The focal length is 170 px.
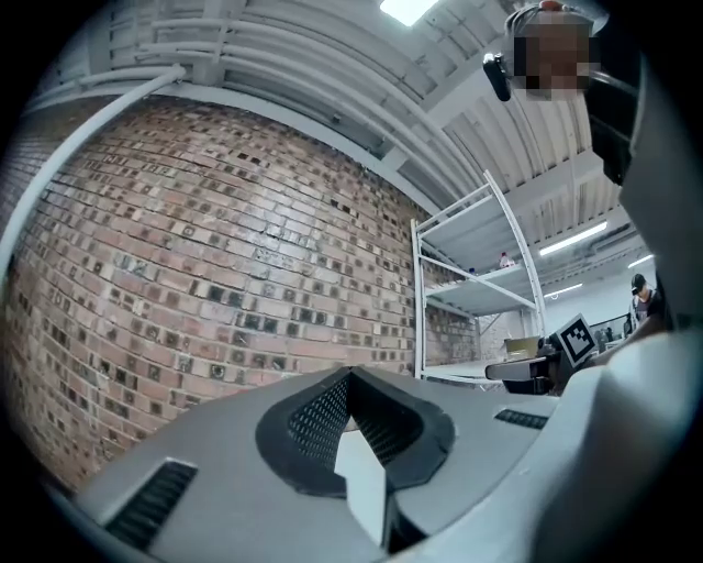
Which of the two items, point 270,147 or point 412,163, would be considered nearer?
point 270,147

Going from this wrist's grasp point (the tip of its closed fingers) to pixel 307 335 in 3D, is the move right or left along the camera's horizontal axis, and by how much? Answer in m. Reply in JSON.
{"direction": "left", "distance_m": 0.174}

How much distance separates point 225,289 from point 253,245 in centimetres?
19.3

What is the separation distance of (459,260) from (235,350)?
1.629 metres

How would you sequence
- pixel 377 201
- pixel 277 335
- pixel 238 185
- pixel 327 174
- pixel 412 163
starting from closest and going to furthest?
pixel 277 335 < pixel 238 185 < pixel 327 174 < pixel 377 201 < pixel 412 163

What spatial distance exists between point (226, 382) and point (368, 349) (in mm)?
560

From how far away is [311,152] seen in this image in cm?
88.8

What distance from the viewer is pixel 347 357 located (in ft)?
2.114

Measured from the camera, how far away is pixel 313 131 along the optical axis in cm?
96.7

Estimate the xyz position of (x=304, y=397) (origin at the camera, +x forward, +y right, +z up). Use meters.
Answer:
(0.067, -0.022, -0.056)

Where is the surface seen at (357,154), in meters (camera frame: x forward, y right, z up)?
(1.144, 0.047, 0.992)

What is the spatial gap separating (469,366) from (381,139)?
211.8 centimetres

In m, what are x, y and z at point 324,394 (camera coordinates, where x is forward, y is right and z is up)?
(0.076, -0.014, -0.060)

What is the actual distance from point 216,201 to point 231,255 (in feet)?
0.837

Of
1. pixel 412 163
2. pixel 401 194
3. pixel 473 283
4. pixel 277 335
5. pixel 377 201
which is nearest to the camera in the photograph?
pixel 277 335

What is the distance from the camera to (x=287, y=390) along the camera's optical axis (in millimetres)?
73

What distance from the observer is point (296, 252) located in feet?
2.168

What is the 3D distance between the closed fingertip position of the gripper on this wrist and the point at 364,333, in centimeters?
64.2

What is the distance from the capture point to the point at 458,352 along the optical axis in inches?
44.03

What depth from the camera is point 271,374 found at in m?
0.483

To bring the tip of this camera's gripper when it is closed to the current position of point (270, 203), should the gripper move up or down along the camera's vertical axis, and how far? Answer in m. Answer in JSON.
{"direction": "up", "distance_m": 0.384}

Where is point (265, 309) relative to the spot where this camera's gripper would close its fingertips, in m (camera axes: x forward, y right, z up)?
(0.428, -0.310, -0.054)

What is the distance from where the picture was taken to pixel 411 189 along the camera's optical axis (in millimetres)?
1438

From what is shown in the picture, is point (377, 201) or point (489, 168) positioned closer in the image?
point (377, 201)

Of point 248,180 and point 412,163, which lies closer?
point 248,180

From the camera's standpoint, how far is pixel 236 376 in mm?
422

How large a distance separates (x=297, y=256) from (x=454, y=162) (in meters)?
1.693
